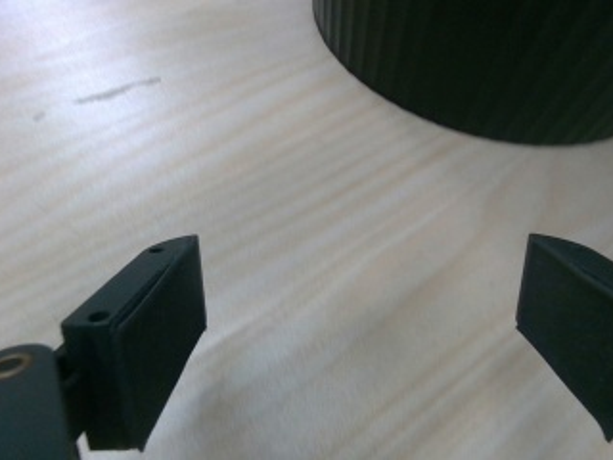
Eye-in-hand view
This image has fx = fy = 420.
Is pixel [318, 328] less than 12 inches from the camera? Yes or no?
Yes.

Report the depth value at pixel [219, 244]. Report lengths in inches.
5.7 inches.

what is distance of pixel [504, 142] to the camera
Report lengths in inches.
6.9 inches.

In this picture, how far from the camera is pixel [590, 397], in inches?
2.8 inches.

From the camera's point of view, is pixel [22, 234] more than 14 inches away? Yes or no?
No.

